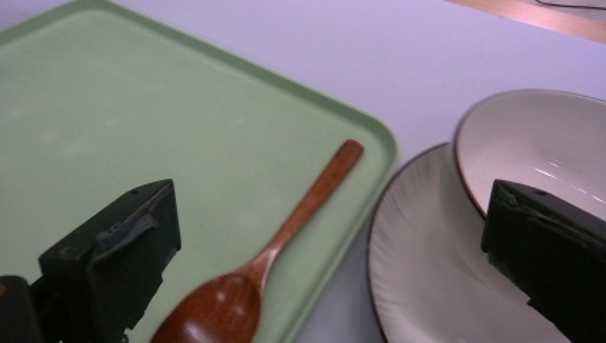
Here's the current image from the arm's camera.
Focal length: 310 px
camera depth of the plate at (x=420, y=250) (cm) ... 17
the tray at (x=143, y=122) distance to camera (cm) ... 24
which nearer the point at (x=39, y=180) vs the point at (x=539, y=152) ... point at (x=539, y=152)
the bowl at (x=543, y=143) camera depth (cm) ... 17
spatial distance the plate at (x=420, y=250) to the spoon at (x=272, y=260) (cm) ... 8
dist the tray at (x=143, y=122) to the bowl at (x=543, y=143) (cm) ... 27
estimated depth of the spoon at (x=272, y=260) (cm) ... 18
